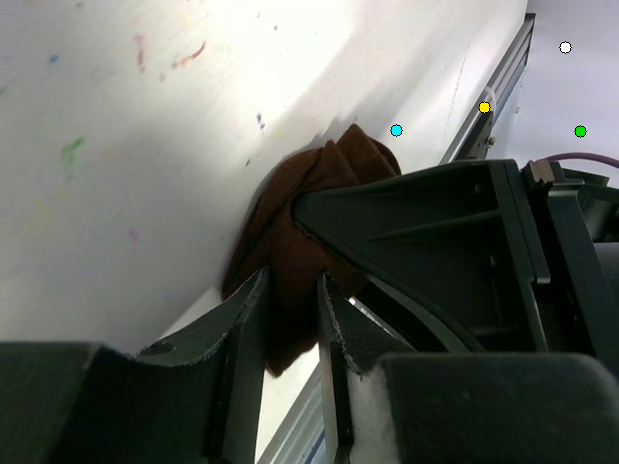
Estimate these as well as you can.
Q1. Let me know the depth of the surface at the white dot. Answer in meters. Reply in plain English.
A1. The depth is 0.513m.

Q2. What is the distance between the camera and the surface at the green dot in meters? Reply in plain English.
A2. 0.586m from the camera.

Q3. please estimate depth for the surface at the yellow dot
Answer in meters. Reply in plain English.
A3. Roughly 0.433m from the viewpoint.

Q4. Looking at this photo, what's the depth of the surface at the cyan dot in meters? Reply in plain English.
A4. I'd say 0.251m.

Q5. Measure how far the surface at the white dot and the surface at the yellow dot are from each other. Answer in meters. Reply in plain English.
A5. Approximately 0.202m.

